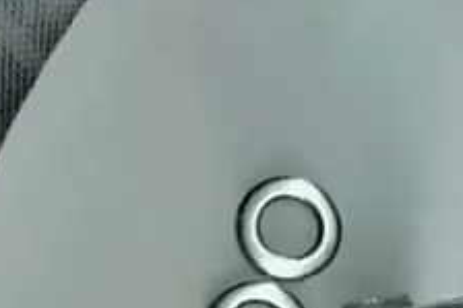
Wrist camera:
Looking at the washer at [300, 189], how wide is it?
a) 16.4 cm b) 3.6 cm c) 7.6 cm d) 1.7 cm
b
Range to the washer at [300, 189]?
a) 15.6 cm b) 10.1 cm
a
